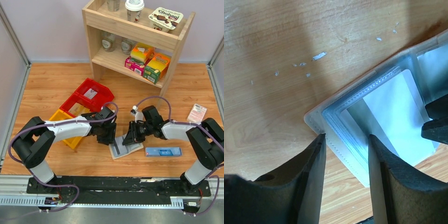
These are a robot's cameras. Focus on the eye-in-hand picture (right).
Gripper aimed at the white card at x=395, y=112, within 1 in? True or false?

false

if the hand moves 1 in straight ahead, does it still fall short of the white card at x=395, y=112
True or false?

false

